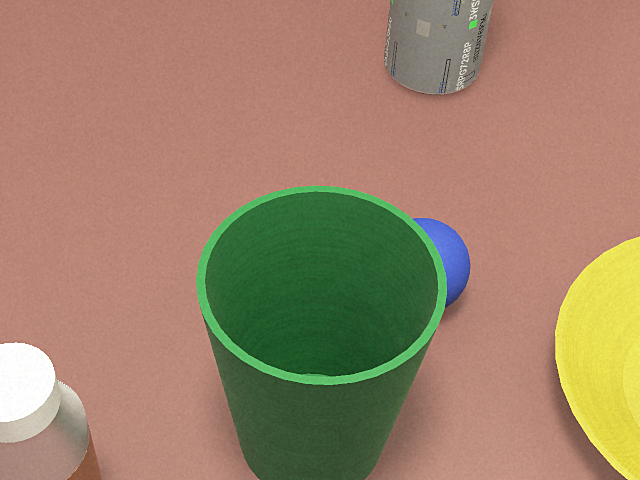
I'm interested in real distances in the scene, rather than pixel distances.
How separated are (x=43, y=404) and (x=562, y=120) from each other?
33.8 centimetres

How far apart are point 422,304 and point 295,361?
0.088 metres

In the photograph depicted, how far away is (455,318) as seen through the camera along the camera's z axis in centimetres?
48.6

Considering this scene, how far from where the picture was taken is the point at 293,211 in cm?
39.4

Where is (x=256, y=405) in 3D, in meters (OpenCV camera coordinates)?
(-0.022, 0.056, 0.366)

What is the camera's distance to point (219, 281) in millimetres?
383

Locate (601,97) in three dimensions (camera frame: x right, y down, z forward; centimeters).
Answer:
(15.3, -7.8, 58.6)

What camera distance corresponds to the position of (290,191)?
0.389 m

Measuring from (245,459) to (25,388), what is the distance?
11.8 cm

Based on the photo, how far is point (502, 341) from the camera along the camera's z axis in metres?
0.479

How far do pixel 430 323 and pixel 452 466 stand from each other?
10.8 centimetres

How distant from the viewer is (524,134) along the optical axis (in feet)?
1.852

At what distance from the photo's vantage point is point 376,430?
0.386 metres

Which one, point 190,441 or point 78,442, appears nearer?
point 78,442

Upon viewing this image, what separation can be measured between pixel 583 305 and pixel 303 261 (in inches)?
5.30

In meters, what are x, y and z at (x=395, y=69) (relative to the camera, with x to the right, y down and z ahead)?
(0.041, -0.092, 0.577)

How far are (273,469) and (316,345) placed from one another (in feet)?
0.197

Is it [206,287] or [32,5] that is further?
[32,5]

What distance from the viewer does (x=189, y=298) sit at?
488mm

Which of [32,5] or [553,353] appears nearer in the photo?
[553,353]

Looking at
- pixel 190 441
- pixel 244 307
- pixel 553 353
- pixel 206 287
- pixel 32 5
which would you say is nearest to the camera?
pixel 206 287

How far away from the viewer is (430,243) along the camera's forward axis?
37.6 cm

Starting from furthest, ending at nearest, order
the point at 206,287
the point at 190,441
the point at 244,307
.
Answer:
the point at 190,441
the point at 244,307
the point at 206,287
